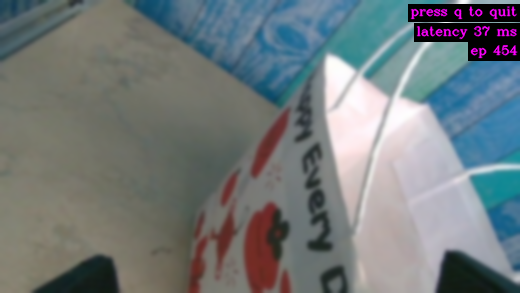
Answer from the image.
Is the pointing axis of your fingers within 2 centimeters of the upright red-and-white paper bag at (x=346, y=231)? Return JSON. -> {"value": false}
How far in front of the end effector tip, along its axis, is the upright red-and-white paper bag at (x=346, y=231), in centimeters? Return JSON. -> {"value_cm": 6}
